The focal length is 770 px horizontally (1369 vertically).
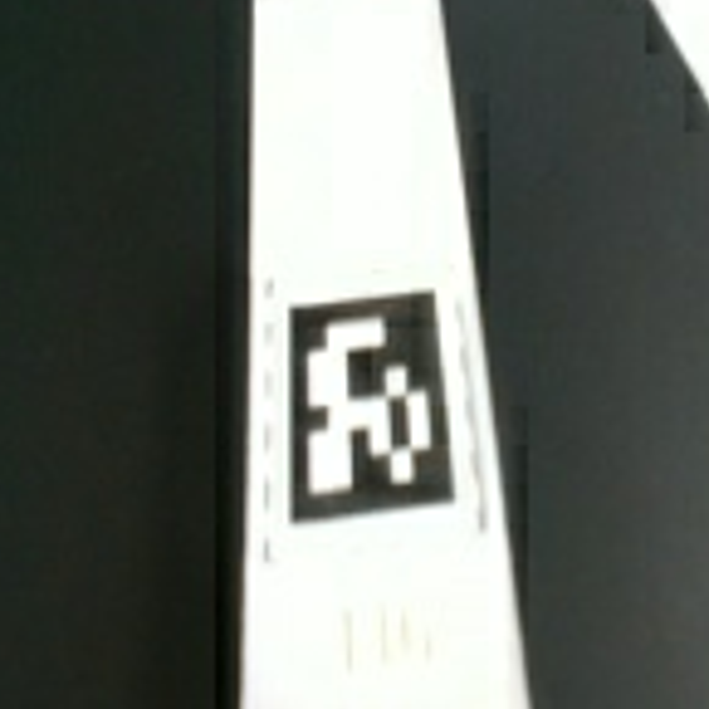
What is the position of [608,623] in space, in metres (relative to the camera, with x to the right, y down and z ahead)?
(0.040, 0.024, 0.118)

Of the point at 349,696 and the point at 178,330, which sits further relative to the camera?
the point at 178,330

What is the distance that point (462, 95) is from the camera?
16.8 centimetres

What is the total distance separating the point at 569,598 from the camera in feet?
0.394

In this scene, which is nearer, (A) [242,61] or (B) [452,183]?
(B) [452,183]

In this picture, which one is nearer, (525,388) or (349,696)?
(349,696)

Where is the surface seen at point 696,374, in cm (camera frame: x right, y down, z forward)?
(6.2, 0.2, 13.5)

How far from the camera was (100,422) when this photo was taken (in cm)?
13.9

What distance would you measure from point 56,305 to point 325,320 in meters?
0.068

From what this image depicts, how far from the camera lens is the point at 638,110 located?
0.163m

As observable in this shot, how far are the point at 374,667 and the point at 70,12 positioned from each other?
136 mm

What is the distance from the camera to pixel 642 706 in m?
0.112

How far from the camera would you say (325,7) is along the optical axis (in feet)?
0.436

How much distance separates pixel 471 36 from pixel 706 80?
0.052 m

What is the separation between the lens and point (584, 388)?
0.136 meters

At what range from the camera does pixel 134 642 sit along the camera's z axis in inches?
4.80
